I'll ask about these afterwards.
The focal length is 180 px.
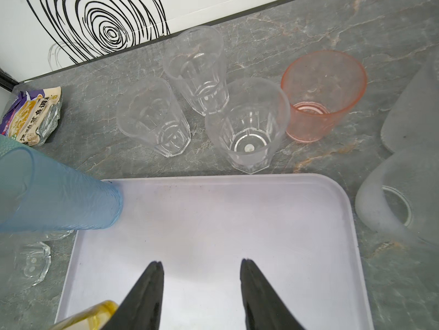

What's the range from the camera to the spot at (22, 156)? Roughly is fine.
0.18 m
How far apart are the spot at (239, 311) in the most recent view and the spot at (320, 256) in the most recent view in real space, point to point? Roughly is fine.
0.11 m
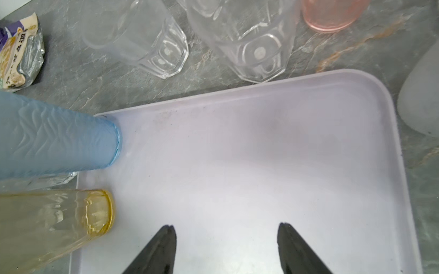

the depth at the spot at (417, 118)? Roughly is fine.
0.12 m
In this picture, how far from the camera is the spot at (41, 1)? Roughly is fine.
0.42 m
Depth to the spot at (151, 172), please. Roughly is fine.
0.24 m
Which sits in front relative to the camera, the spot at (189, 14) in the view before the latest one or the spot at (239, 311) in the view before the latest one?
the spot at (239, 311) in the view before the latest one
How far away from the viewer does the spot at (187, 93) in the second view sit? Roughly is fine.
0.23 m
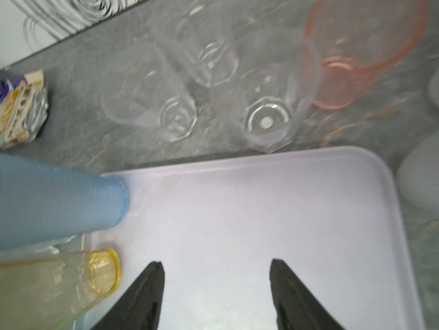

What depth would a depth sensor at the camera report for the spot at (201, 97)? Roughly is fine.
0.27 m
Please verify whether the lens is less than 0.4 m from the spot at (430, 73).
yes
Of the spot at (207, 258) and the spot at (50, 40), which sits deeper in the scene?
the spot at (50, 40)
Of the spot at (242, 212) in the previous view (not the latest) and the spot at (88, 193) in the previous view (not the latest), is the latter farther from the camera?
yes
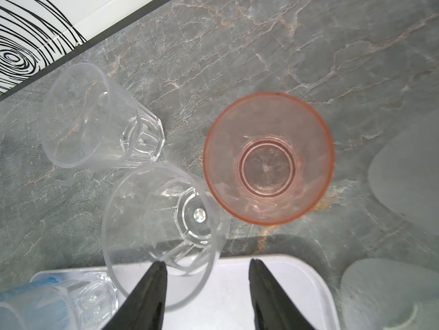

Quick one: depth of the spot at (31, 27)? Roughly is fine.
0.28 m
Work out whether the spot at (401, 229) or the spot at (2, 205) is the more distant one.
the spot at (2, 205)
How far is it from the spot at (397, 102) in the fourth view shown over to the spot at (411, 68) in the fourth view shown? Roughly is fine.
0.03 m
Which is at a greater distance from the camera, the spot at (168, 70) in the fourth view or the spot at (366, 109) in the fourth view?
the spot at (168, 70) in the fourth view
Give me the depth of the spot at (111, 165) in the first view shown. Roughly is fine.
0.32 m
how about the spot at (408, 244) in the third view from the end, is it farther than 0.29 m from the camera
no
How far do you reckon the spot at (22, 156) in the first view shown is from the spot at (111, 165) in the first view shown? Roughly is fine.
0.15 m
